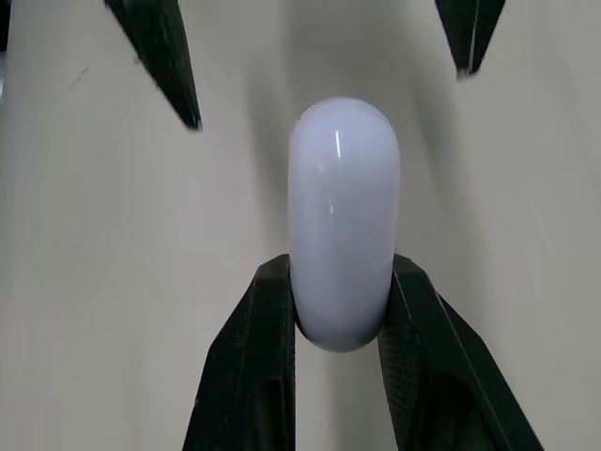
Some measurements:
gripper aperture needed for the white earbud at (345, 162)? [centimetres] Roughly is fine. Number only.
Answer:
2
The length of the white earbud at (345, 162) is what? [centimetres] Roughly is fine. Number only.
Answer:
5
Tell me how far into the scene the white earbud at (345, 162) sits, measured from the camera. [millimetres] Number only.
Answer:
66
